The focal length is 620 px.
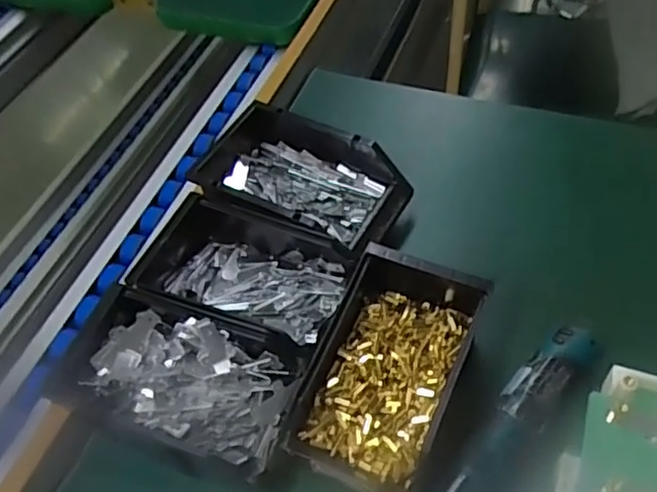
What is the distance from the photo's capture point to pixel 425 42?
4.154ft

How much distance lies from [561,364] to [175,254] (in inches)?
13.40

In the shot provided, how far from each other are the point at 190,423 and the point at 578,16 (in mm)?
1934

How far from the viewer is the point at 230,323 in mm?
480

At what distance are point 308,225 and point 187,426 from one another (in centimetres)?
18.7

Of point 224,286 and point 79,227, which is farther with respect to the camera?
point 79,227

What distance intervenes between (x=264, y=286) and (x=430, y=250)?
0.817 ft

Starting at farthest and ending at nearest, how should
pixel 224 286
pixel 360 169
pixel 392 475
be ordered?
pixel 360 169
pixel 224 286
pixel 392 475

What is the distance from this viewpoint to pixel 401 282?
1.730ft

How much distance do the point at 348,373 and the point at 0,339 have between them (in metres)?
0.779

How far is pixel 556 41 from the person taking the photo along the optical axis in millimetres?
1997

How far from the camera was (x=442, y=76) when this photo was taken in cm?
132.4

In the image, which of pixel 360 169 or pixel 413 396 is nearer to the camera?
pixel 413 396

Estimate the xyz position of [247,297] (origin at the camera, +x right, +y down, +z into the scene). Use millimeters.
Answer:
(-69, 44, 532)

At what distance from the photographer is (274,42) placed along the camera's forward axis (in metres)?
0.779

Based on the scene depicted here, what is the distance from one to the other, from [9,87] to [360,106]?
1.702ft

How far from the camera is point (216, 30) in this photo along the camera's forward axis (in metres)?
0.775

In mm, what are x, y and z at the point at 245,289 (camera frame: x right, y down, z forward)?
(-71, 38, 536)

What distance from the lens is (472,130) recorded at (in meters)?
0.729

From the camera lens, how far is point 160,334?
19.66 inches

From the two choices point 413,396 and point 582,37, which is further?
point 582,37

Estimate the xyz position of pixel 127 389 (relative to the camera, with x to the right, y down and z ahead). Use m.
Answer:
(-0.152, 0.109, 0.471)

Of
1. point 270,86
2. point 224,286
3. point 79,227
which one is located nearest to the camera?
point 224,286
